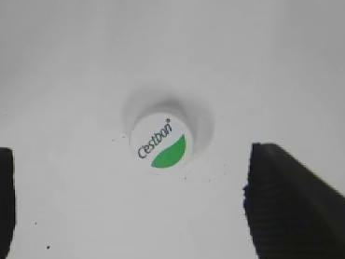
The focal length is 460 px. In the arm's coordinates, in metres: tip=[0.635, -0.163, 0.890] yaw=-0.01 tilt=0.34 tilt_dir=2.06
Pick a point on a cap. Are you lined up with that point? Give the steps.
Cap: pixel (161, 141)
Where the gripper would land: (160, 114)
Error right in the picture: about 0.001 m
Error up in the picture: about -0.012 m
Picture right, in the arm's axes = (cos(yaw), sin(yaw)) = (cos(-0.01), sin(-0.01)) = (1.000, -0.010)
Picture up, in the arm's axes = (-sin(yaw), cos(yaw)) = (0.010, 1.000)
Move = error right * picture right + error up * picture up = 0.001 * (1.000, -0.010) + (-0.012) * (0.010, 1.000) = (0.001, -0.012) m
Target = tip + move = (0.635, -0.163) + (0.001, -0.012) = (0.636, -0.175) m
Length of the move = sqrt(0.001^2 + (-0.012)^2) = 0.012 m
Lined up (within 0.02 m)? 0.012 < 0.02, so yes
